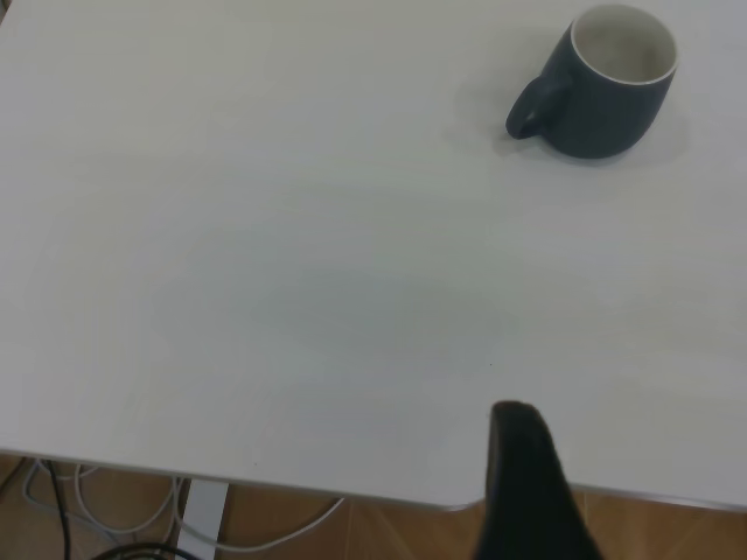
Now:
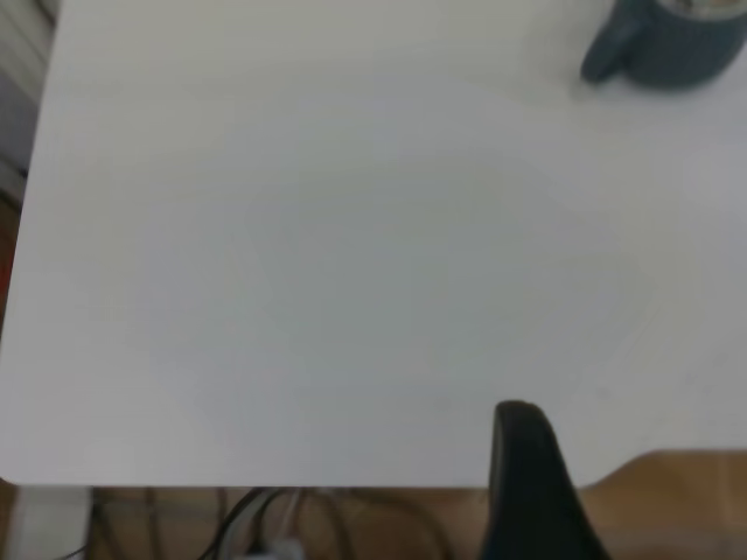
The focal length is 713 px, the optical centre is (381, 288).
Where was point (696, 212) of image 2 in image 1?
[590, 267]
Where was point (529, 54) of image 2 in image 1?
[460, 109]
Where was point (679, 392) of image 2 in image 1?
[560, 424]
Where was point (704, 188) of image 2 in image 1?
[600, 247]
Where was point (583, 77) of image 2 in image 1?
[504, 135]
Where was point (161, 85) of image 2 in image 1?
[105, 69]
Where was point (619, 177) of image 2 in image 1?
[526, 226]
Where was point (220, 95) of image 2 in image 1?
[162, 88]
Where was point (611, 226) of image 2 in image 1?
[514, 266]
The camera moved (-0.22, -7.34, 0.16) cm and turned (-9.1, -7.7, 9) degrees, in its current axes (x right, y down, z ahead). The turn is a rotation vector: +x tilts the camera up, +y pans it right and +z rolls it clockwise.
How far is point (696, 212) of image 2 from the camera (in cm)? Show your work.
Match in image 1: (590, 267)
Lens distortion: small
Corrected for the turn = (590, 267) rotated by (9.1, 7.7, -9) degrees = (689, 105)
Disparity in y = 105 − 212 = -107 px
Pixels from centre = 105 − 288 = -183 px
Depth = (focal length × move down − pixels from centre × move ahead) / disparity = (713 × (-7.34) − (-183) × 0.16) / (-107) = (-5233.42 − (-29.28)) / (-107) = -5204.14 / (-107) = 48.6 cm
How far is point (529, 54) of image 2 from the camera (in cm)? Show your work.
Match in image 1: (460, 109)
Lens distortion: small
Corrected for the turn = (460, 109) rotated by (9.1, 7.7, -9) degrees = (525, -42)
Disparity in y = -42 − 54 = -96 px
Pixels from centre = -42 − 288 = -330 px
Depth = (focal length × move down − pixels from centre × move ahead) / disparity = (713 × (-7.34) − (-330) × 0.16) / (-96) = (-5233.42 − (-52.8)) / (-96) = -5180.62 / (-96) = 54.0 cm
